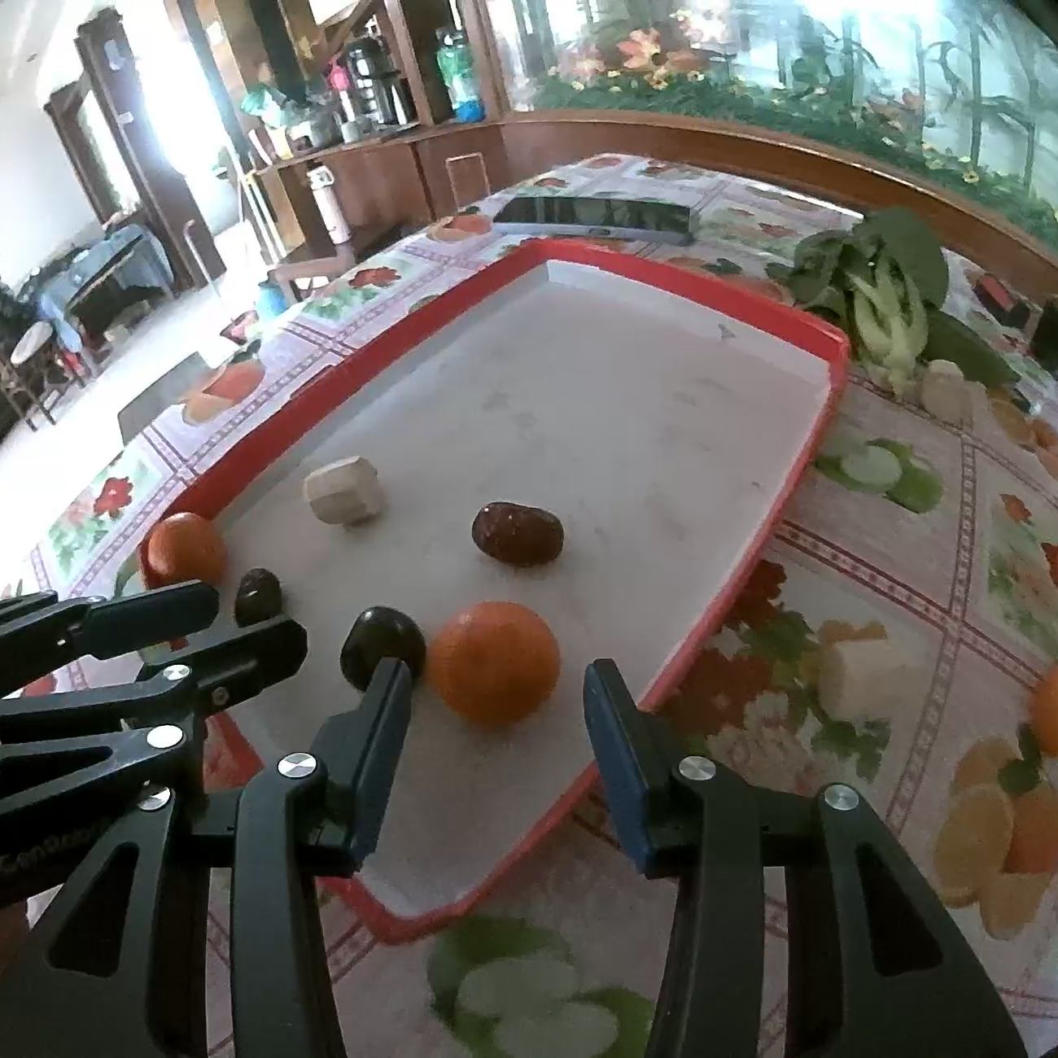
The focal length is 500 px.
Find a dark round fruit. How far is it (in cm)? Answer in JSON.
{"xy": [380, 644], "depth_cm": 14.8}
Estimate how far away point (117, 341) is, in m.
2.673
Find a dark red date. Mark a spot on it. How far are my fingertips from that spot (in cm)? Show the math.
Where the fingertips would meet: pixel (495, 681), depth ~ 12.9 cm
Dark red date: pixel (518, 534), depth ~ 16.8 cm
Ahead = object depth - fingertip depth = 16.8 - 12.9 = 3.9 cm
Right of the fingertips ~ 0.8 cm
Down from the fingertips ~ -3.9 cm
Total distance = sqrt(ahead**2 + right**2 + down**2) = sqrt(3.9**2 + 0.8**2 + (-3.9)**2) = 5.6 cm
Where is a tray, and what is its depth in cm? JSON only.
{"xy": [657, 448], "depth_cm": 19.9}
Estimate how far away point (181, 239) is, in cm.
250.7
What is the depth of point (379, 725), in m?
0.089
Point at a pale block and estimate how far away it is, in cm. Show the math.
Location: (342, 491)
Edge pixels: (310, 509), (379, 479)
Apparent size = sqrt((379 - 310)**2 + (509 - 479)**2) = 75 px
True size ~ 3.0 cm
Depth = focal length * true size / apparent size = 500 * 3.0 / 75 = 20.0 cm
